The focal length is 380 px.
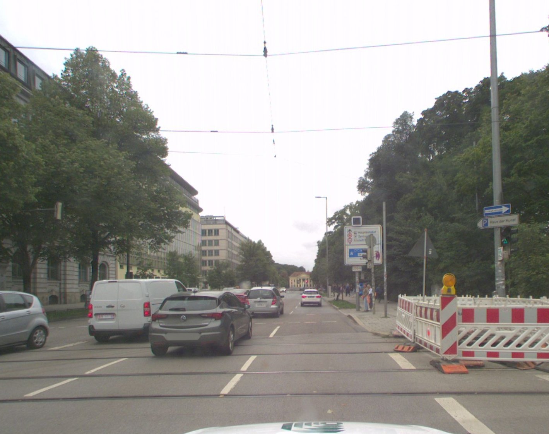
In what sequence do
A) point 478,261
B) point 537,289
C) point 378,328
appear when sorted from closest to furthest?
1. point 378,328
2. point 537,289
3. point 478,261

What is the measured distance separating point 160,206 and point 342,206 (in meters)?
14.6

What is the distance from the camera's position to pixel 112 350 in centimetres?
923

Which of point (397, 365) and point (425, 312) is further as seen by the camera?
point (425, 312)

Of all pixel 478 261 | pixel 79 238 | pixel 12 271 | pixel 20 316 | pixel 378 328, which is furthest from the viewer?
pixel 12 271

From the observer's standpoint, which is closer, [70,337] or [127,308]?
[127,308]

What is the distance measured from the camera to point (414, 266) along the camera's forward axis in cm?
2667

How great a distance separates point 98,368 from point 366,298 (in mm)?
17492

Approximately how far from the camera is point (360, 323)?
1391 centimetres

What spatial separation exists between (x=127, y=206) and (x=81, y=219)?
3241mm

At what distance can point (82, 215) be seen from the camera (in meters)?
27.3

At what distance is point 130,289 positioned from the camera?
1024cm

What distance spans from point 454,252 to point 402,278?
5605 mm

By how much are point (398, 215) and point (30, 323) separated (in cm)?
2581

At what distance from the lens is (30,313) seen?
1011cm

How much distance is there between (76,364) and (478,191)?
23225 mm

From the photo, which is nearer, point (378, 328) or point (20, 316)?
point (20, 316)

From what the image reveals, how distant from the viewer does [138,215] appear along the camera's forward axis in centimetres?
2906

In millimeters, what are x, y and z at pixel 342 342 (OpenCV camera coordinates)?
(1847, 3267, 9490)

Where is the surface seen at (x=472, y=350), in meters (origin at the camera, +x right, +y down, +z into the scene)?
(3.48, 2.28, 6.02)

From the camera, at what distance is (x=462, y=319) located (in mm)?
6120

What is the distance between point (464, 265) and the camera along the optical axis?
2468cm

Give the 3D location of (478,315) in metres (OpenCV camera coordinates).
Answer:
(3.55, 1.66, 6.05)
